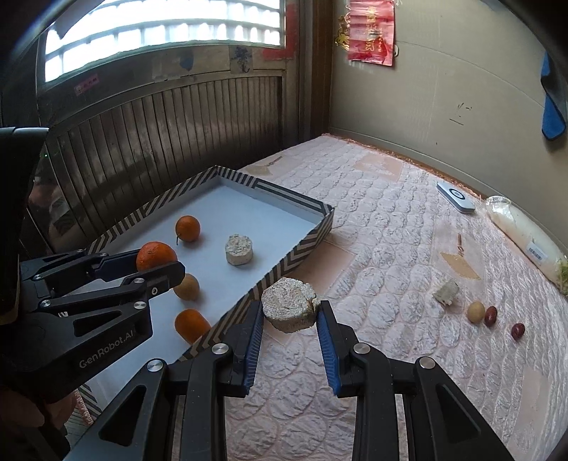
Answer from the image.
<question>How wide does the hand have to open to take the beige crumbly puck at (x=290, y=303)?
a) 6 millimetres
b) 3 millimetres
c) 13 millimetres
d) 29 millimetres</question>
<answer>d)</answer>
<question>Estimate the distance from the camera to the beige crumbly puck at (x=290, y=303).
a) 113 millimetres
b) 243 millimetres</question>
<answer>a)</answer>
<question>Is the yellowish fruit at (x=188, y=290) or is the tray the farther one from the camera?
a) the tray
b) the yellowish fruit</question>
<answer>a)</answer>
